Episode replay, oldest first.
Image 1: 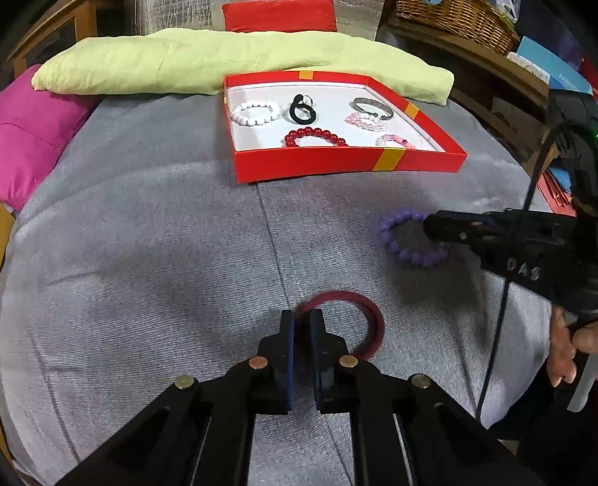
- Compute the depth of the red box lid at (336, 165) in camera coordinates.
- 19.2 cm
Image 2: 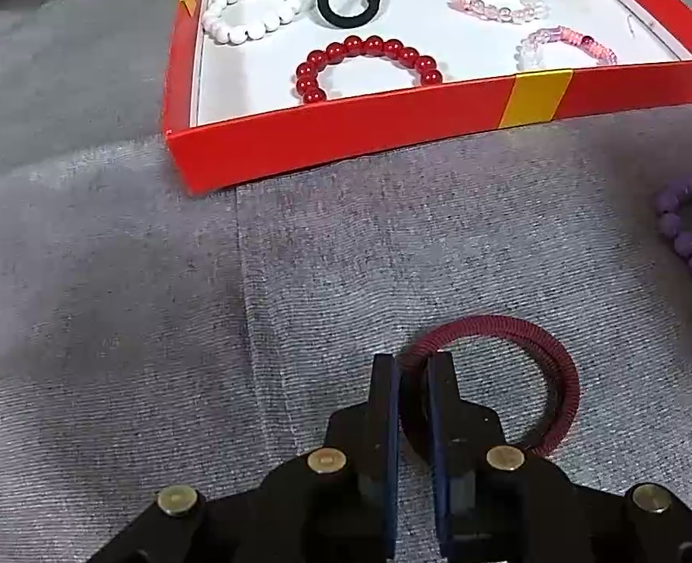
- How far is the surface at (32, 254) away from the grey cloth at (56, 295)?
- 3.0 cm
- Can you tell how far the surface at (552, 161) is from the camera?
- 16.5 cm
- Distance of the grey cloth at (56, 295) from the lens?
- 15.9 cm
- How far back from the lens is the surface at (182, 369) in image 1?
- 10.2 cm
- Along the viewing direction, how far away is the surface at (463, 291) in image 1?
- 14.4 cm
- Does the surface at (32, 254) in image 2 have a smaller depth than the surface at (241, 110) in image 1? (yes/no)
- Yes
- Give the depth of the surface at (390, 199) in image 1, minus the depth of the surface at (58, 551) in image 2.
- 7.6 cm
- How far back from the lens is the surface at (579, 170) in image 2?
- 16.1 cm
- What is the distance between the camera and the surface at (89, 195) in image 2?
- 18.4 cm
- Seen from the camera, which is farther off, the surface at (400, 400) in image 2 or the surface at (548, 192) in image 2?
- The surface at (548, 192) in image 2
